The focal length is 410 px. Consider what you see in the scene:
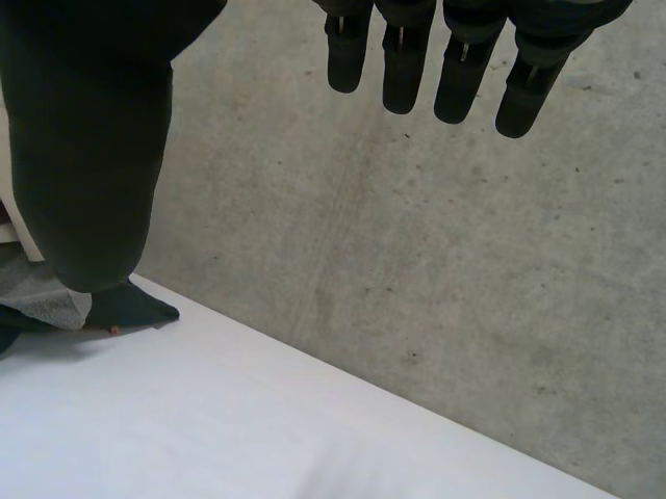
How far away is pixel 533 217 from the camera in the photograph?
0.64 meters

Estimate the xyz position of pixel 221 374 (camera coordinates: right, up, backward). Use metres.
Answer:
(-0.152, -0.180, -0.573)

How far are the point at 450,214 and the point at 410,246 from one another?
84 millimetres

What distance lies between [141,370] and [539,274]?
0.59 metres

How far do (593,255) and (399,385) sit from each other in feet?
1.22

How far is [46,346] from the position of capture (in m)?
0.50

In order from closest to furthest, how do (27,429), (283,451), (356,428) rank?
1. (27,429)
2. (283,451)
3. (356,428)

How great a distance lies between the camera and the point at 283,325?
776 millimetres

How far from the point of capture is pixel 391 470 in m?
0.48

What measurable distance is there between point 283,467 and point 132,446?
0.15 m

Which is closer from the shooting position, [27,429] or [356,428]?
[27,429]

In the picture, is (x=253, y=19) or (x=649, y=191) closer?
(x=649, y=191)

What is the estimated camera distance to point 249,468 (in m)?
0.41

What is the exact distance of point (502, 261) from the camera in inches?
25.73

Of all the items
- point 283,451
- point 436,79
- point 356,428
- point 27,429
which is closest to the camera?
point 27,429

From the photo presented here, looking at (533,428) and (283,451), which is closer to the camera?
(283,451)

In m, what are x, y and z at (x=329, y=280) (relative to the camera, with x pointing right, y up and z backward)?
(0.000, -0.062, -0.745)

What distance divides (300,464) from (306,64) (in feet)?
2.12

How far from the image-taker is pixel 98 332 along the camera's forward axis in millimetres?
571

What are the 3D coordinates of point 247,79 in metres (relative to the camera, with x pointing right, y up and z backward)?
(-0.158, 0.321, -0.785)

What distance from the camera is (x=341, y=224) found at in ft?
2.41

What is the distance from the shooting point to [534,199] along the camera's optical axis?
2.088 feet

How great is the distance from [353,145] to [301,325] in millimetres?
343
